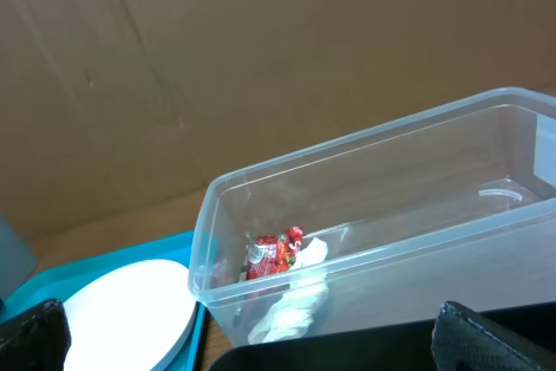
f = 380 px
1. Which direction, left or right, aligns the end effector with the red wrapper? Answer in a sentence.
To bring the tool in line with the red wrapper, nudge it right.
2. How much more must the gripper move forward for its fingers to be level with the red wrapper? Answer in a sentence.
The forward distance from the fingertips along the gripper's axis to the red wrapper is 10.1 inches.
